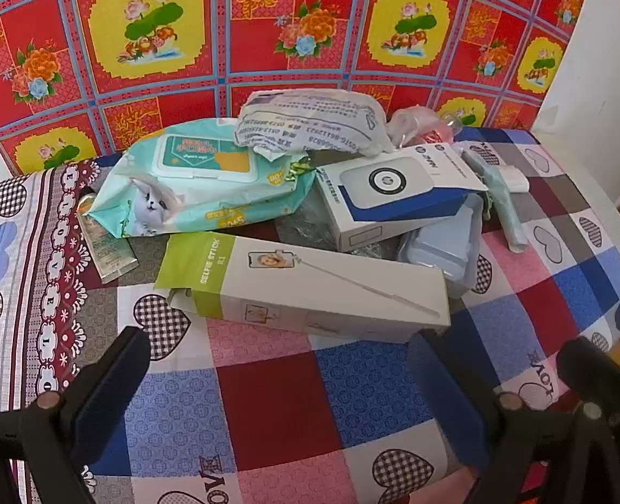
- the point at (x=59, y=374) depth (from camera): 193 mm
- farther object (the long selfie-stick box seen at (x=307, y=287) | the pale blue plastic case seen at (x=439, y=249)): the pale blue plastic case
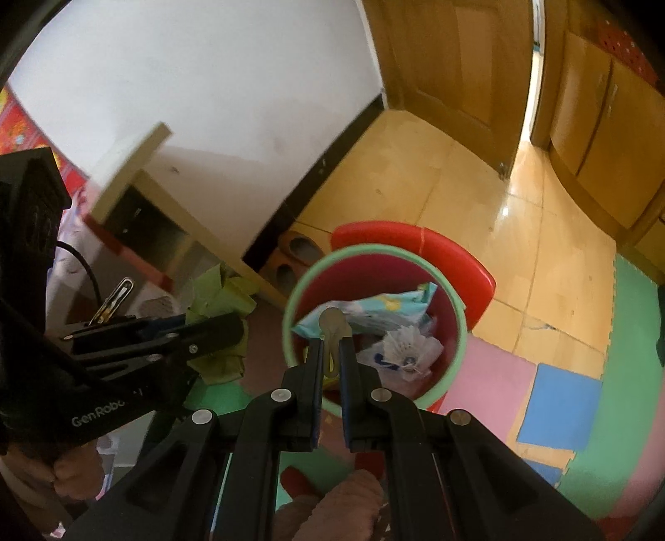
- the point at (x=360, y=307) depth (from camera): 315 mm
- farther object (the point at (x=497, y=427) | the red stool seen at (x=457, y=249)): the point at (x=497, y=427)
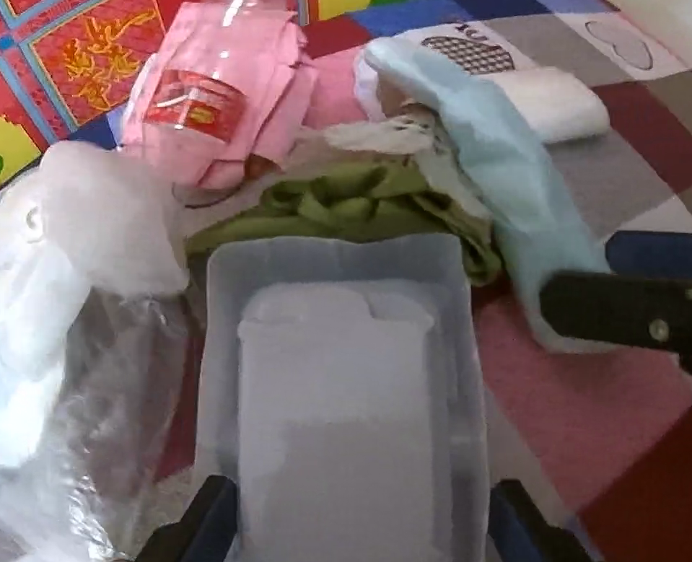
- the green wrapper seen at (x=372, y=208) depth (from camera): 118 mm
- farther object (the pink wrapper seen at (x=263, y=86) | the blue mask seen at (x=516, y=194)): the pink wrapper
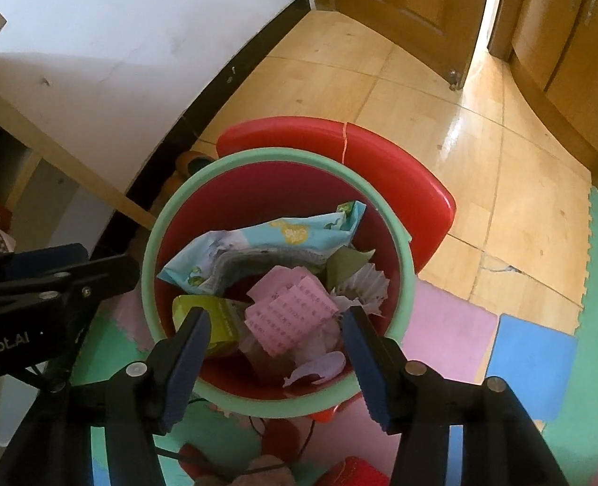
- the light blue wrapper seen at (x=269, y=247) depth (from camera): 241 mm
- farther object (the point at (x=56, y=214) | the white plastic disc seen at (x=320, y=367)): the point at (x=56, y=214)
